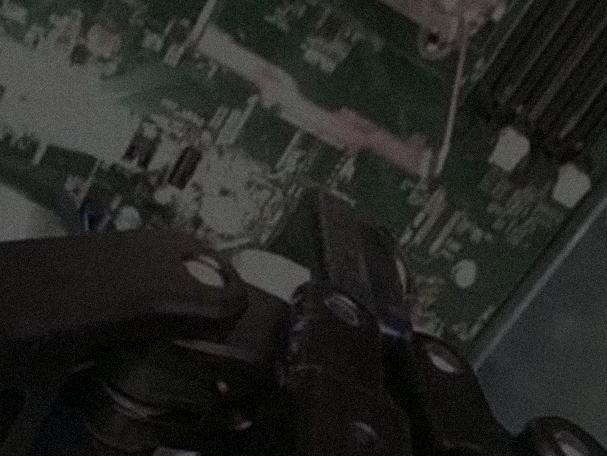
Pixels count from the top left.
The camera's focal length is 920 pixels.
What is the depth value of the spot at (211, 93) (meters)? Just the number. 0.257
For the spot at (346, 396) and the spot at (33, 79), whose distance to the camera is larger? spot at (33, 79)
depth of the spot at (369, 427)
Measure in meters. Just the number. 0.094
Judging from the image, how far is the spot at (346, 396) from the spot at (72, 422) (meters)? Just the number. 0.033
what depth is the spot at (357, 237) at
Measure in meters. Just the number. 0.157
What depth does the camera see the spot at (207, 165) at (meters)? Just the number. 0.265
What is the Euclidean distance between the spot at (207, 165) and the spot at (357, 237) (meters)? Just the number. 0.115
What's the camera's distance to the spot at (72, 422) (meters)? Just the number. 0.107
